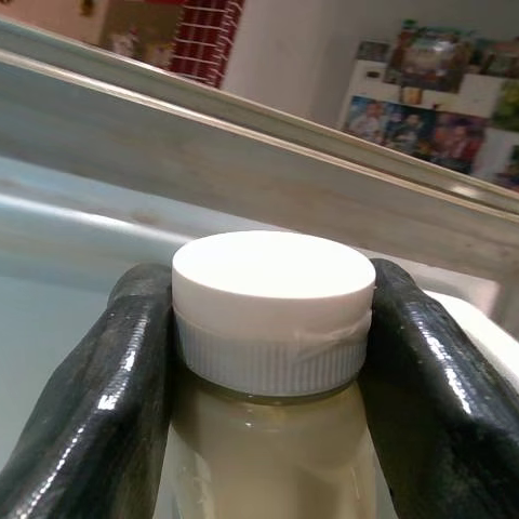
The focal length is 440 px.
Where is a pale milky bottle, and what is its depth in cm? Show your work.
Position in the image: (269, 440)
Edge pixels: (182, 375), (356, 375)
Span in the image = 356 - 182 = 174 px
Actual span: about 3.0 cm
Distance from the camera = focal length * actual span / span in the image = 440 * 3.0 / 174 = 7.6 cm
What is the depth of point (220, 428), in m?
0.07
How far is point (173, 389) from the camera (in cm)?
7.4
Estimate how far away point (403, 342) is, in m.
0.07
